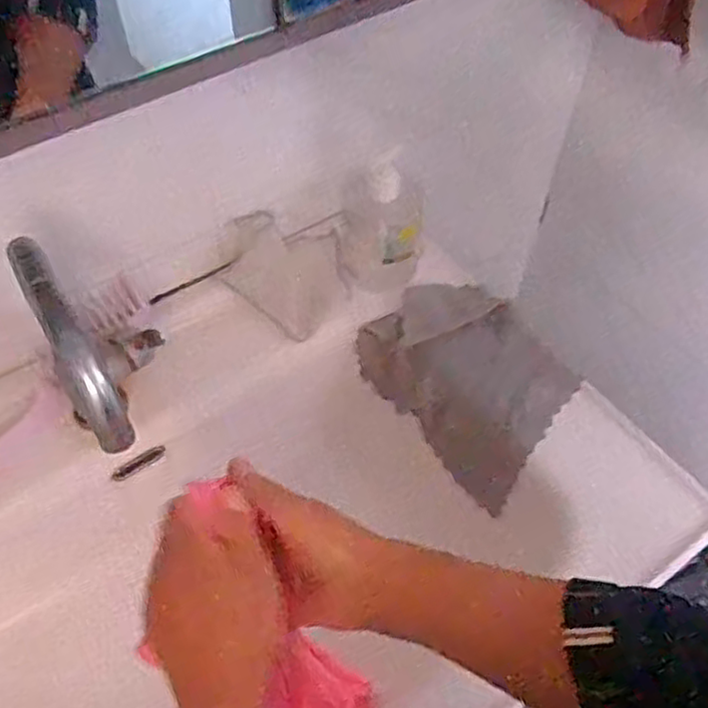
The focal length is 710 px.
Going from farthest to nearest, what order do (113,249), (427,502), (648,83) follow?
(648,83)
(427,502)
(113,249)

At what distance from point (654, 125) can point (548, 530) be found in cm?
56.8

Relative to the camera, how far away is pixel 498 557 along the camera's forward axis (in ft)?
2.25

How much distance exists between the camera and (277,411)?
784mm

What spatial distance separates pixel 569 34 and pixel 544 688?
0.82 metres

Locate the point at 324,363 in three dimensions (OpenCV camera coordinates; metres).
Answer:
(-0.033, 0.011, 0.787)

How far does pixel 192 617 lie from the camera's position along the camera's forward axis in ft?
1.24

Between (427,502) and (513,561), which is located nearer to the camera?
(513,561)

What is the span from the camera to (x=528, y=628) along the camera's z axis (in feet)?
1.23

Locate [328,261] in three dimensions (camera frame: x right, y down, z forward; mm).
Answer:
(-28, -101, 776)

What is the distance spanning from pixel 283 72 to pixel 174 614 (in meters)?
0.52

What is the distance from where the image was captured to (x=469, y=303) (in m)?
0.75

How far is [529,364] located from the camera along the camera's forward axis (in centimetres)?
71.4

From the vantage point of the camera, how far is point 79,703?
62.7 centimetres

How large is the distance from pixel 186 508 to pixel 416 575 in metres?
0.14

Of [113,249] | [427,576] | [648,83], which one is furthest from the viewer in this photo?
[648,83]

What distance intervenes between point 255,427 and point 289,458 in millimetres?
53

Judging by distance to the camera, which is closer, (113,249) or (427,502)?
(113,249)

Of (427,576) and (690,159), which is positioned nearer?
(427,576)

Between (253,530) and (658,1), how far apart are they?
60.1cm

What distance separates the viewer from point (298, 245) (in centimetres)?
75.8

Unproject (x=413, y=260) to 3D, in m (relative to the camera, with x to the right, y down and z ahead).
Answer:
(0.065, -0.102, 0.778)

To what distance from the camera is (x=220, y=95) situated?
26.63 inches
